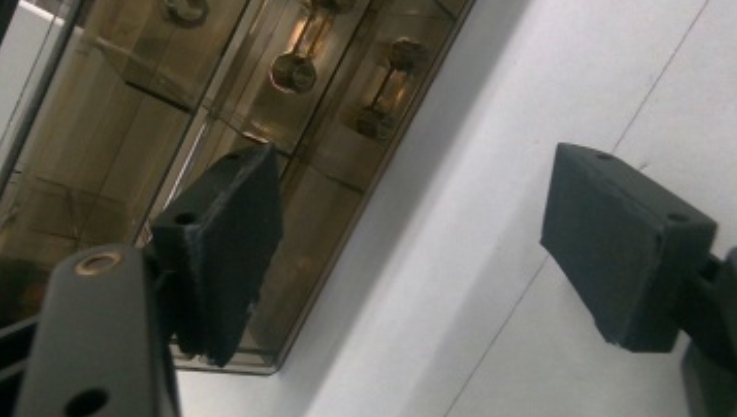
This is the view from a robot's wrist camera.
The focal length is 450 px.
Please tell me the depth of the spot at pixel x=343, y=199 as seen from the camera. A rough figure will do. approx. 16 cm
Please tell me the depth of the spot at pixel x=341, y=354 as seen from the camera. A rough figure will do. approx. 16 cm
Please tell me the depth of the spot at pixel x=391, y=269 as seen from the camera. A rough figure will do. approx. 15 cm
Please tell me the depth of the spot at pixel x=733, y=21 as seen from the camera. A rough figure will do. approx. 10 cm
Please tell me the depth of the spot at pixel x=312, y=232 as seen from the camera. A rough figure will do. approx. 16 cm
